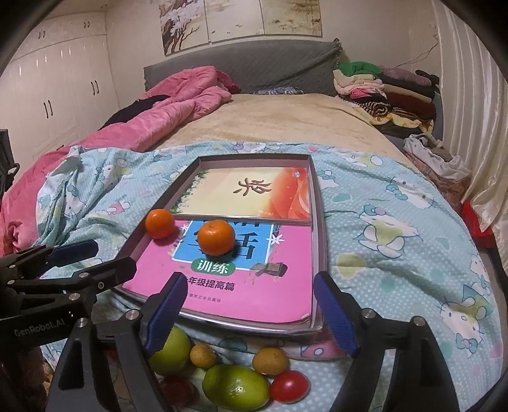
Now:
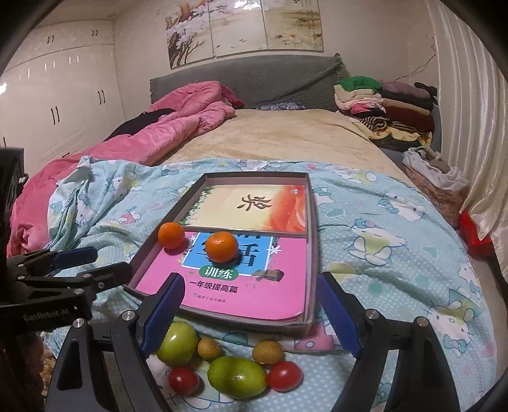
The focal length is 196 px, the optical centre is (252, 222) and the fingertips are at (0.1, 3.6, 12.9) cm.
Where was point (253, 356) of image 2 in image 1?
[254, 365]
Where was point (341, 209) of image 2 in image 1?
[347, 194]
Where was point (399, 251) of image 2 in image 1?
[413, 241]
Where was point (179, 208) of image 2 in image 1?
[170, 194]
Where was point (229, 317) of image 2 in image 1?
[226, 321]
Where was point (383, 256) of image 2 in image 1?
[396, 247]
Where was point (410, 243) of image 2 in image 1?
[422, 233]
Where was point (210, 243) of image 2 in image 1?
[204, 232]
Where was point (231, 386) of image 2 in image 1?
[228, 399]
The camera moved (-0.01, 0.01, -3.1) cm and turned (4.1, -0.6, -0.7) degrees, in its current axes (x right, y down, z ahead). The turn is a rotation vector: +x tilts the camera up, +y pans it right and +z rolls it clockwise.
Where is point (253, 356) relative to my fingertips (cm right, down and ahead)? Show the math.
Match in image 1: (254, 365)
Lens distortion: too large to triangulate
Estimated depth ≈ 14.4 cm
Right of the camera ≈ 0.2 cm
Down from the camera ≈ 11.9 cm
Offset = (right, down, depth) − fingertips = (0.2, 11.9, 14.4) − (0.1, 3.6, 12.9) = (0.1, 8.3, 1.5) cm
Would closing now pinch that exact spot? no
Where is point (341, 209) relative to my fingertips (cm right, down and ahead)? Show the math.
Match in image 1: (347, 194)
Lens distortion: small
With the camera's turn undone = (347, 194) rotated by (-4.1, 0.6, 0.7) degrees = (349, 209)
Parallax in x = 349 − 341 = 8 px, too small to triangulate
Estimated depth ≈ 29.7 cm
Right of the camera ≈ 14.6 cm
Down from the camera ≈ -2.0 cm
Offset = (right, down, depth) − fingertips = (14.6, -2.0, 29.7) − (0.1, 3.6, 12.9) = (14.5, -5.6, 16.8) cm
Would closing now pinch that exact spot? no
